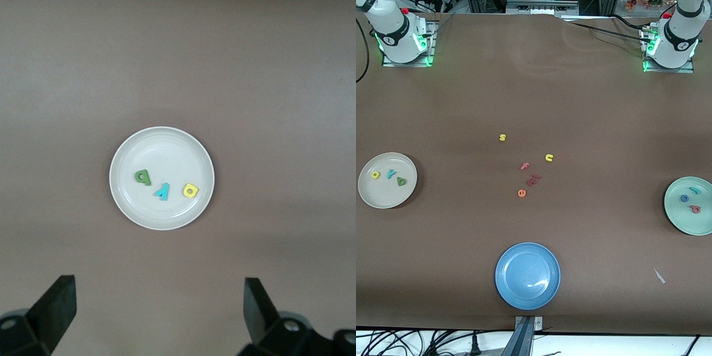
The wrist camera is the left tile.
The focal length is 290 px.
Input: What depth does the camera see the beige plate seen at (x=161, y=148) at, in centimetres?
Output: Seen from the camera, the beige plate seen at (x=161, y=148) lies at a depth of 55.6 cm.
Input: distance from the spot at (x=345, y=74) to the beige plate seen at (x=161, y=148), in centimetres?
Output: The real-world distance between the spot at (x=345, y=74) and the beige plate seen at (x=161, y=148) is approximately 37.2 cm.
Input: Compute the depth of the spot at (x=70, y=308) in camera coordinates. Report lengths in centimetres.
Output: The camera sees the spot at (x=70, y=308) at a depth of 14.3 cm.
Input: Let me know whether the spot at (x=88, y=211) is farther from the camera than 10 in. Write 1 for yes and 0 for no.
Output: 1
